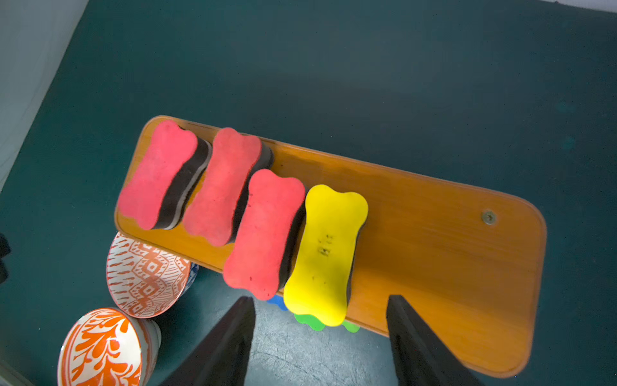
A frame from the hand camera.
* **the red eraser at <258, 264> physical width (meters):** 0.036
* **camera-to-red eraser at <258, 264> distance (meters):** 0.132
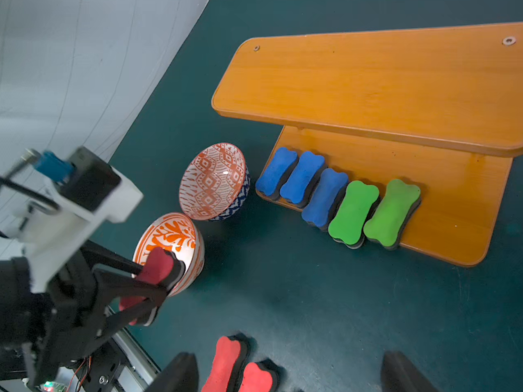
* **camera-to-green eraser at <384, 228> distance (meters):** 0.302
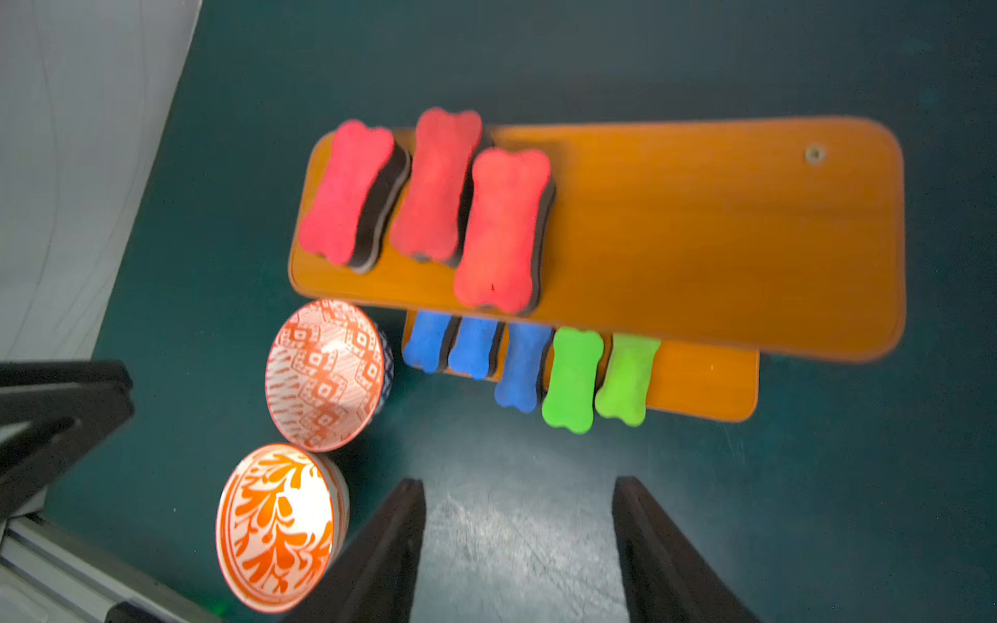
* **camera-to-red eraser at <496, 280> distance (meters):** 0.154
